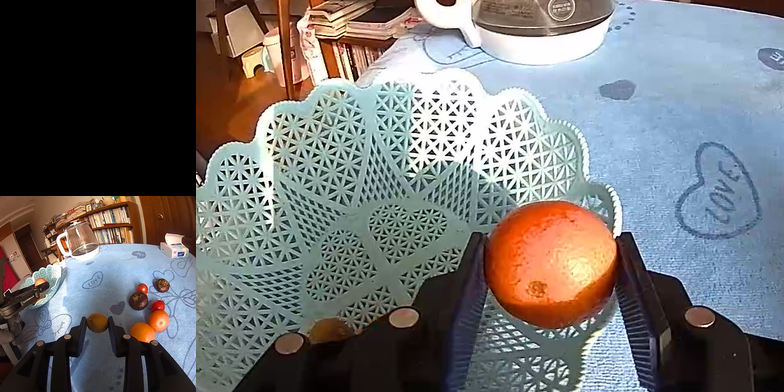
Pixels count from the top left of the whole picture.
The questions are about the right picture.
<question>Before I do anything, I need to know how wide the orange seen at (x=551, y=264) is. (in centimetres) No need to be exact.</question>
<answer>Approximately 4 cm.</answer>
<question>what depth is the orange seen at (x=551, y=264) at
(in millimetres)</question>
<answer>Approximately 100 mm.</answer>
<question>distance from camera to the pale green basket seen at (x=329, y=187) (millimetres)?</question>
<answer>Approximately 207 mm.</answer>
